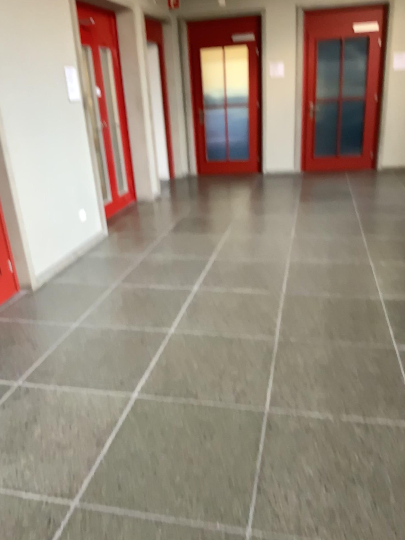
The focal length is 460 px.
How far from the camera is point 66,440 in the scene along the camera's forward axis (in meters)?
2.15

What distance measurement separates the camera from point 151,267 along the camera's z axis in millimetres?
4153

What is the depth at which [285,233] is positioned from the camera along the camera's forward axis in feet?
15.7

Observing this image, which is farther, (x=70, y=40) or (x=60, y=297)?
(x=70, y=40)

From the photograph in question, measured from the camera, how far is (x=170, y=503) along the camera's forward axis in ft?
5.86

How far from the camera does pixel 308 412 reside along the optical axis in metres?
2.24

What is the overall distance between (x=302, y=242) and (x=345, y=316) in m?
1.54

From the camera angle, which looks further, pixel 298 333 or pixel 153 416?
pixel 298 333

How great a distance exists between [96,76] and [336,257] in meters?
3.17

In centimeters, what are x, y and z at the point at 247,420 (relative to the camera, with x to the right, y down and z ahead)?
(22, 72, 220)

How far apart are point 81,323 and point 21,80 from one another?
193cm

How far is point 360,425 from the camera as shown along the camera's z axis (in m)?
2.14

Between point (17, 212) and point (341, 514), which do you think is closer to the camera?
point (341, 514)

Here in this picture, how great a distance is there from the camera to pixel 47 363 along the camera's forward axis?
2754mm

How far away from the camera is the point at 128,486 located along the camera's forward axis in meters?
1.88

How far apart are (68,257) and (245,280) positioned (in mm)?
1751

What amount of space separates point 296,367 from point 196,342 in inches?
25.8

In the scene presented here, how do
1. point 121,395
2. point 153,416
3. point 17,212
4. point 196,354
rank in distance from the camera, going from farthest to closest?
1. point 17,212
2. point 196,354
3. point 121,395
4. point 153,416

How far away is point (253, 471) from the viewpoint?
6.29 ft

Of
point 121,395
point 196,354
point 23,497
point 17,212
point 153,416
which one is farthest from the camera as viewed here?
point 17,212

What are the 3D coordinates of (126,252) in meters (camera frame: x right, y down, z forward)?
(-0.76, -0.17, 4.56)

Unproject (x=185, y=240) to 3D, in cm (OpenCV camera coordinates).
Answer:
(-18, -31, 478)

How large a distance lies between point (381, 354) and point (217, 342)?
0.97 metres
